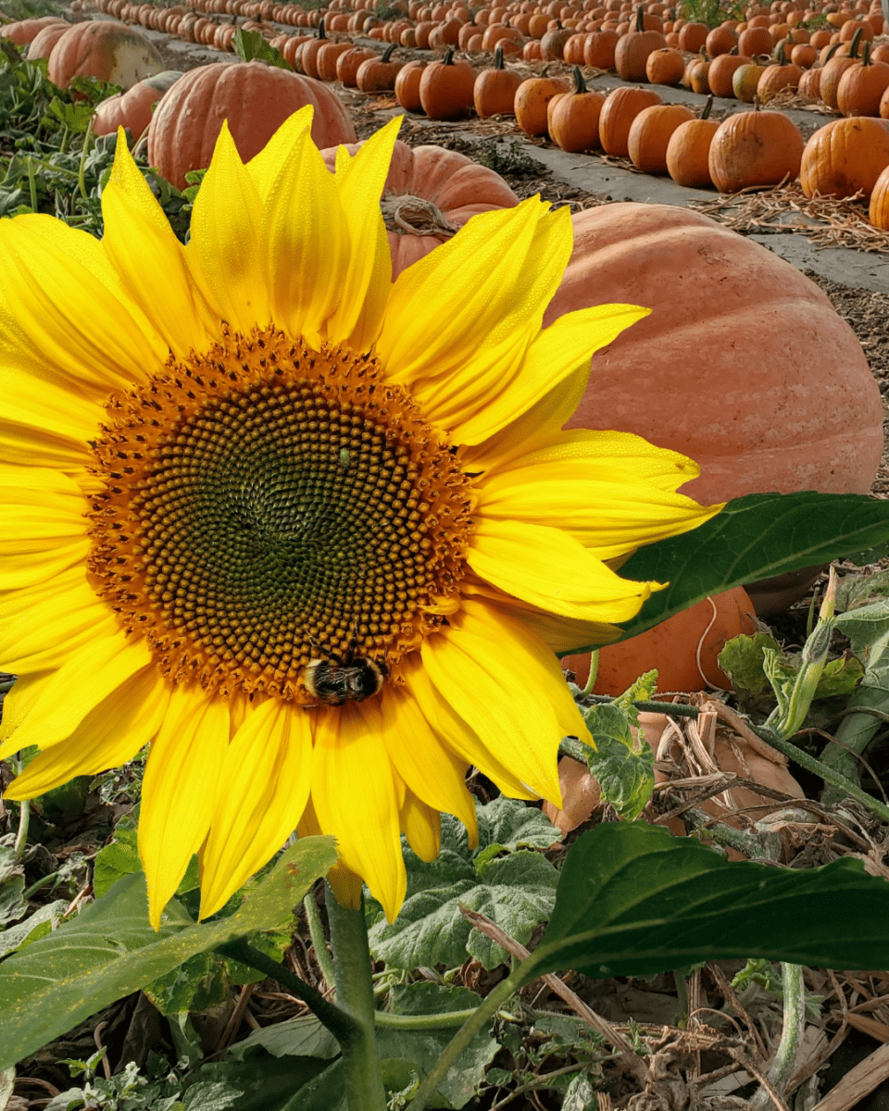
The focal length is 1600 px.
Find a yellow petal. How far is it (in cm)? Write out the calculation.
Location: (179, 791)
Edges: (152, 924), (201, 689)
Apparent size = sqrt((201 - 152)^2 + (924 - 689)^2) = 240 px
Actual size: about 5.6 cm
Distance = focal length * actual size / apparent size = 1600 * 5.6 / 240 = 37.3 cm
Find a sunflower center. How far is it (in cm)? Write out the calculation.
Location: (277, 516)
Edges: (100, 493), (463, 545)
Apparent size = sqrt((463 - 100)^2 + (545 - 493)^2) = 367 px
Actual size: about 9.0 cm
Distance = focal length * actual size / apparent size = 1600 * 9.0 / 367 = 39.2 cm
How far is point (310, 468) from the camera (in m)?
0.395
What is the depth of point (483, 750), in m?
0.362
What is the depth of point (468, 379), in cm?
37.6
